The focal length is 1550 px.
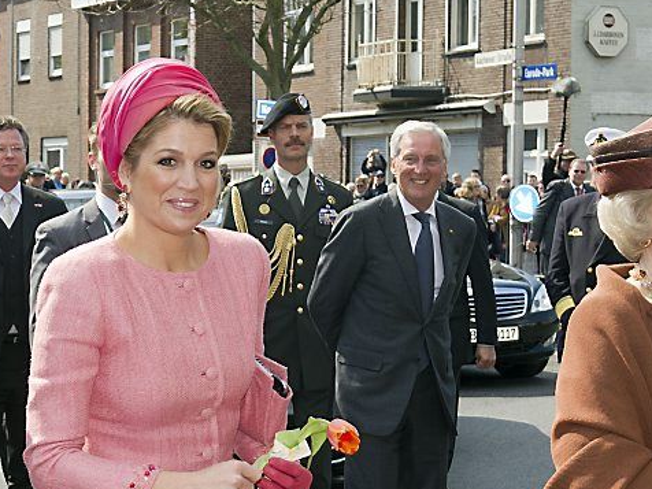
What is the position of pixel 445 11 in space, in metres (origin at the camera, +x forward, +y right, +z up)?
(33.51, 2.55, 4.97)

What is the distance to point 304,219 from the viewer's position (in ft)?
25.5

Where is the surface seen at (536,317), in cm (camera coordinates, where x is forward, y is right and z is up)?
(1523, 205, -71)

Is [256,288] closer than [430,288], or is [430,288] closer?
[256,288]

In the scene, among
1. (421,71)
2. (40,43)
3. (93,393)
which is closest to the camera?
(93,393)

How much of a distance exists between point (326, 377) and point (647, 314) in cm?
412

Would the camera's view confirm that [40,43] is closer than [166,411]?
No

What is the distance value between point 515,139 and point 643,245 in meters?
25.3

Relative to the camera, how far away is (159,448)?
3.31m

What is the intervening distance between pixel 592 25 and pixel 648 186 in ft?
91.0

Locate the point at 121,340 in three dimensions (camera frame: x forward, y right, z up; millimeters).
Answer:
(3268, -436, -204)

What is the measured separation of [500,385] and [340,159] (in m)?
22.2

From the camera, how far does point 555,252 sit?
11853 mm

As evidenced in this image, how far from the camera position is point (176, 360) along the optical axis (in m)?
3.31

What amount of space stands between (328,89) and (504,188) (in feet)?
36.2

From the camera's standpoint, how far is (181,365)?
10.9 feet

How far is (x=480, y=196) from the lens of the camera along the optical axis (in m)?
22.7

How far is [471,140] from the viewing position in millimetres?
32743

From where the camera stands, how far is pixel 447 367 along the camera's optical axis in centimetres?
668

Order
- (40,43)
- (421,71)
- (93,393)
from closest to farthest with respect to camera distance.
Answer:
(93,393)
(421,71)
(40,43)

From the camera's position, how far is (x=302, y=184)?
7826mm

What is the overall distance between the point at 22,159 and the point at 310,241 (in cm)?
160

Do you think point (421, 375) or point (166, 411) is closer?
point (166, 411)
